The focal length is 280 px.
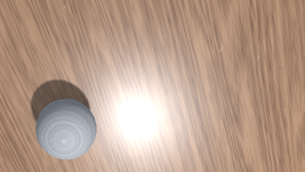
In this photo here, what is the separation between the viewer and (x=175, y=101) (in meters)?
0.35

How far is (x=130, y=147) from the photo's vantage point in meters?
0.35

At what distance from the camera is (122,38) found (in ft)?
1.06

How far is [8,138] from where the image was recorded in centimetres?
31.7

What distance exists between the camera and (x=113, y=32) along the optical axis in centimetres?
31.9

